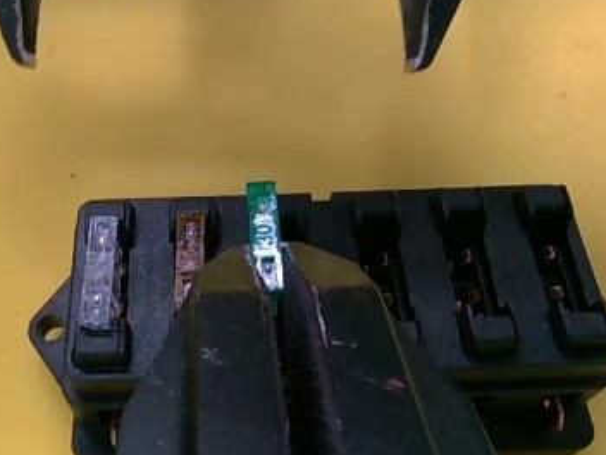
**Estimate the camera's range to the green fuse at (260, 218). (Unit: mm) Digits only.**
103

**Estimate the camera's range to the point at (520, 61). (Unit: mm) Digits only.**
188

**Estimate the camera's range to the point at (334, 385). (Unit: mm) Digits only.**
67

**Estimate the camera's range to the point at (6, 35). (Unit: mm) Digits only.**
112

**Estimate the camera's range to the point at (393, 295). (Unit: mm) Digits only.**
119

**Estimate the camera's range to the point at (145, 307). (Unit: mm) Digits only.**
109

